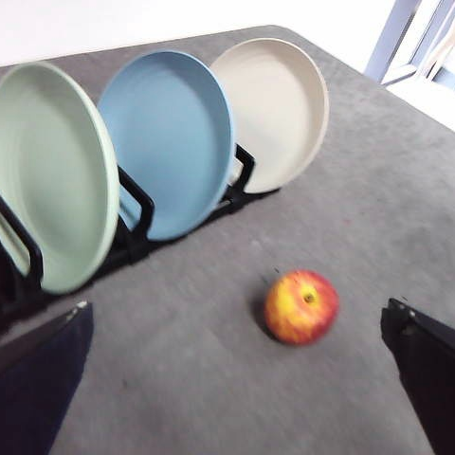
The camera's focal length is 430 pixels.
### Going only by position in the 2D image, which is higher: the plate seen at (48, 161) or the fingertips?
the plate seen at (48, 161)

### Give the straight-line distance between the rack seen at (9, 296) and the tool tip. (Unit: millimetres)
350 mm

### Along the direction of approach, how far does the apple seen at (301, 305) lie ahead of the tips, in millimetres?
250 mm

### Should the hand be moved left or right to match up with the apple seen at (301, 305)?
right

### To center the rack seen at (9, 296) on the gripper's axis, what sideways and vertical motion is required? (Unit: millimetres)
left by 217 mm, down by 130 mm

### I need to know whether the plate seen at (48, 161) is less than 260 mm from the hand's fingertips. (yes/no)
no

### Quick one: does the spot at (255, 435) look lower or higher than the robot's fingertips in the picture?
lower

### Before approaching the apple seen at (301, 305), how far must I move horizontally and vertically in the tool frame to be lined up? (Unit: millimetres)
right by 60 mm, down by 145 mm

